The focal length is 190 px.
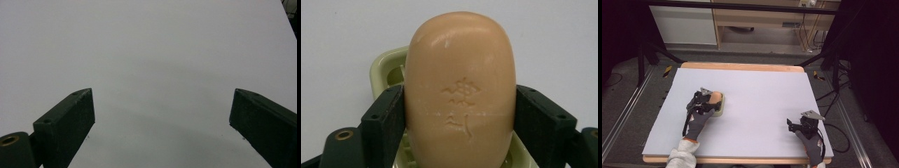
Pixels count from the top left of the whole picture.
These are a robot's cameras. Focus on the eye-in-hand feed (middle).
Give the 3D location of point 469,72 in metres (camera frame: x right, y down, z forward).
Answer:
(0.008, -0.005, 0.081)

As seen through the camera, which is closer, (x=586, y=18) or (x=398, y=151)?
(x=398, y=151)

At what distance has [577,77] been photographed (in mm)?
179

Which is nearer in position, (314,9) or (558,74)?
(558,74)

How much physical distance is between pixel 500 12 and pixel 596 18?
109mm

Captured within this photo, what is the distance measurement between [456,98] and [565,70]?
0.486 feet

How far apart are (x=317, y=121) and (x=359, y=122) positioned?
35 mm

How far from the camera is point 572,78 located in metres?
0.179

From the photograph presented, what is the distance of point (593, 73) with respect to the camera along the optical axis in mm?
183

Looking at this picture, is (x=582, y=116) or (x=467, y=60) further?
(x=582, y=116)

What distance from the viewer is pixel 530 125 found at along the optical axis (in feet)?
0.274

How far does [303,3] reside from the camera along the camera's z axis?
0.217 metres

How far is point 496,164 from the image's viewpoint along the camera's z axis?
0.091m

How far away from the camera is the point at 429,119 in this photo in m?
0.084

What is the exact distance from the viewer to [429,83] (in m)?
0.083

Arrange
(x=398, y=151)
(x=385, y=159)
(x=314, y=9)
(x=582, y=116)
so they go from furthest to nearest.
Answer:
(x=314, y=9)
(x=582, y=116)
(x=398, y=151)
(x=385, y=159)

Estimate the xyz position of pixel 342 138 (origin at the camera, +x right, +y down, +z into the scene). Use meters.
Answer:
(-0.038, 0.019, 0.063)

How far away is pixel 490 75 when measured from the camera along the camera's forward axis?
83 mm

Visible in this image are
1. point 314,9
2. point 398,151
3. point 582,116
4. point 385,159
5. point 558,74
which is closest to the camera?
point 385,159

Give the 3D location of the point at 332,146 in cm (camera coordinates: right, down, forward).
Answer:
(-3.8, 2.1, 5.8)

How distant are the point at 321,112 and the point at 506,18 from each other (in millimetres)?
210

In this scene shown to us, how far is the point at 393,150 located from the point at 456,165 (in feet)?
0.094

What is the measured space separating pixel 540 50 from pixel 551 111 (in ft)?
0.450
